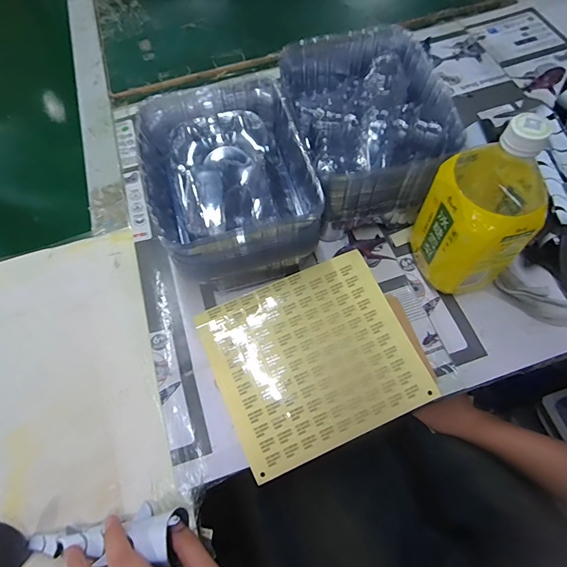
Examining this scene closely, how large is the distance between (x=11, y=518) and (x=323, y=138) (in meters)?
0.503

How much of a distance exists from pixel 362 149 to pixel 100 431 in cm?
40.8

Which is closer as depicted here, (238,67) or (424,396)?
(424,396)

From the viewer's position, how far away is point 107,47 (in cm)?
65.9

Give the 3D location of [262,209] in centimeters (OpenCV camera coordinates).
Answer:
(-2.1, -7.3, 36.8)

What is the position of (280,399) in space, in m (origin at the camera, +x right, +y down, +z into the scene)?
(-0.004, 0.122, 0.388)

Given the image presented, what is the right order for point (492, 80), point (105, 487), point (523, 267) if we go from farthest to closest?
point (492, 80) → point (523, 267) → point (105, 487)

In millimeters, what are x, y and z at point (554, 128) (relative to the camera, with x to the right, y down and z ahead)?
(305, -175, 419)

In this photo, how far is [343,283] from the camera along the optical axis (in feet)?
1.425

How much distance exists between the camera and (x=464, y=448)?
0.481m

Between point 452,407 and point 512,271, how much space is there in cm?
18.2

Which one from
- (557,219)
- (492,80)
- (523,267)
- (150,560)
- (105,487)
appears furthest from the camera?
(492,80)

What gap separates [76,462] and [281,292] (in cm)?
27.7

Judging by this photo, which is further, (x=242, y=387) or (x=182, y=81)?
(x=182, y=81)

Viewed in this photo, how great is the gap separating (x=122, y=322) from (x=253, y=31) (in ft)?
1.881

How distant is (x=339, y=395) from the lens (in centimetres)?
39.1

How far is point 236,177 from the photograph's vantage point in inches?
15.26

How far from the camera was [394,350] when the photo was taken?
408 millimetres

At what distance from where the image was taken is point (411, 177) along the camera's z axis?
38.3 centimetres

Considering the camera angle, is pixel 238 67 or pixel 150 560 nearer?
pixel 150 560

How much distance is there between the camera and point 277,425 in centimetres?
38.1

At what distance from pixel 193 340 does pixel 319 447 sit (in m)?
0.180

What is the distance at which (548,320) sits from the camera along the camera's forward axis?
41.4cm
